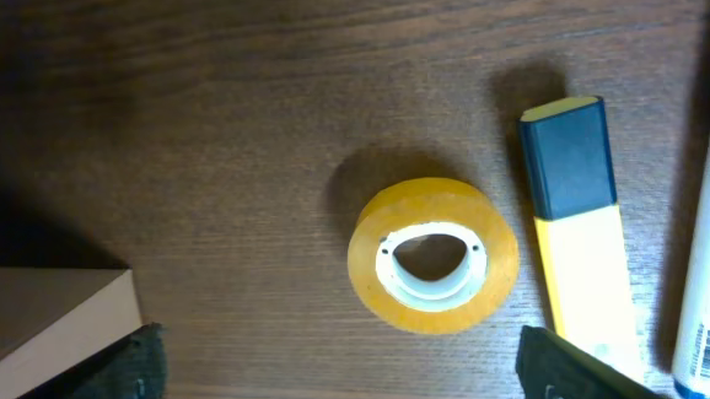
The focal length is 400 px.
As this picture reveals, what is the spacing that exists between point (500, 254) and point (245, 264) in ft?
0.33

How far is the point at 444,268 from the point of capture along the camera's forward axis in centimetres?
15.5

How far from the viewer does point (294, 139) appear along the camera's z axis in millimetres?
146

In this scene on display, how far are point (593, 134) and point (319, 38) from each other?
0.09 metres

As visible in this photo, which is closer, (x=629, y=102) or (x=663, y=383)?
(x=629, y=102)

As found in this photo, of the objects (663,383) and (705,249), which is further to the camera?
(663,383)

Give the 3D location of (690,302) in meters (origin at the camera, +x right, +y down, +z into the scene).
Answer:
(0.117, 0.036, 0.140)

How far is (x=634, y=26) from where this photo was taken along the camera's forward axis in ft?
0.41

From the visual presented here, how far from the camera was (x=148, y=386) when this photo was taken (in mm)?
84

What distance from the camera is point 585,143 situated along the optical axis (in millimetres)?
120

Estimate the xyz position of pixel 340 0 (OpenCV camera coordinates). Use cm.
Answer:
(-0.5, -6.5, 13.0)

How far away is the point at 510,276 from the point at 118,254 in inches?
6.22

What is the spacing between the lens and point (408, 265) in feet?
0.51

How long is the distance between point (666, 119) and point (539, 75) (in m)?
0.04

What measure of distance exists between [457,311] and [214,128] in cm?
11.0

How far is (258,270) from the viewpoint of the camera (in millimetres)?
164

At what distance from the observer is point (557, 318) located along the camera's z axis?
0.14 meters

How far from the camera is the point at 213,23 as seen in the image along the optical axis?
136mm

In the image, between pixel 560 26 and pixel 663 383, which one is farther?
pixel 663 383

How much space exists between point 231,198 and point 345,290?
2.32 inches

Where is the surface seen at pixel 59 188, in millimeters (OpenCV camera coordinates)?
(-123, -5, 162)
